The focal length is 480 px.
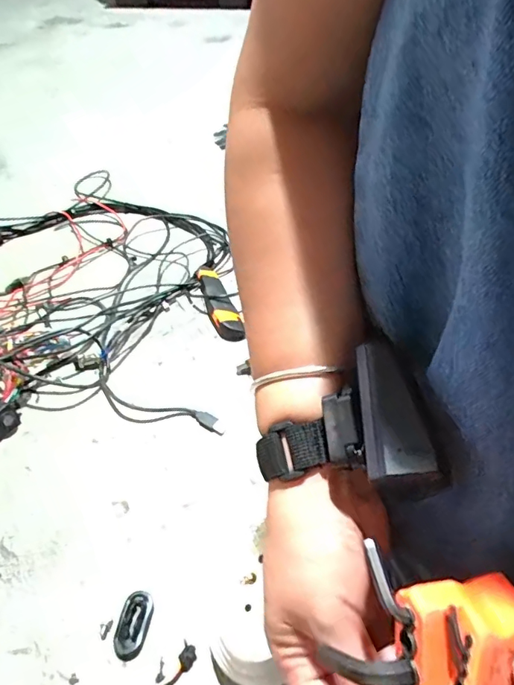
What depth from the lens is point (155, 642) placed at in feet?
1.34

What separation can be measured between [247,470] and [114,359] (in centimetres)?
24.8

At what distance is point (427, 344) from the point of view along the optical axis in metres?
0.23

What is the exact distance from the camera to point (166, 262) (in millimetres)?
783

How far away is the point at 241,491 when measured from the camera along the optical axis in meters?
0.51

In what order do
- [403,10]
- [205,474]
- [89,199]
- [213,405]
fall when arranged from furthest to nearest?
[89,199]
[213,405]
[205,474]
[403,10]

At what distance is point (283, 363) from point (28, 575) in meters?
0.37

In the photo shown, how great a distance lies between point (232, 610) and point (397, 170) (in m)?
0.33

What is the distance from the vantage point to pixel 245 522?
19.06 inches

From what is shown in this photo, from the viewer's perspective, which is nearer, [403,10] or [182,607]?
[403,10]

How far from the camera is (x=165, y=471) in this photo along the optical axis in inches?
21.02

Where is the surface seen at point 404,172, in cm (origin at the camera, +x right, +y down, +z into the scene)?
(6.2, -7.1, 20.1)

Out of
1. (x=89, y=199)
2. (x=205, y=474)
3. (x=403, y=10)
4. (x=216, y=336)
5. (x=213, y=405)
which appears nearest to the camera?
(x=403, y=10)

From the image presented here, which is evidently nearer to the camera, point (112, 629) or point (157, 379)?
point (112, 629)

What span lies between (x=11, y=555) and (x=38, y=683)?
12.0 cm

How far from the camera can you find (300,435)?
236 millimetres

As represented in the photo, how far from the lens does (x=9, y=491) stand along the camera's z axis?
1.689 ft

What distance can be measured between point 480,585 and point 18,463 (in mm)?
499

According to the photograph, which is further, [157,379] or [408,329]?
[157,379]

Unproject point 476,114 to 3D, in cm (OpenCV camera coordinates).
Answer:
(7.9, -8.2, 17.2)

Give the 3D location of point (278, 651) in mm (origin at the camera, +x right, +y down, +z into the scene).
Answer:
(11, 148, 231)

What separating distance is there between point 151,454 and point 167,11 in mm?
1603

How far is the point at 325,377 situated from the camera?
242mm
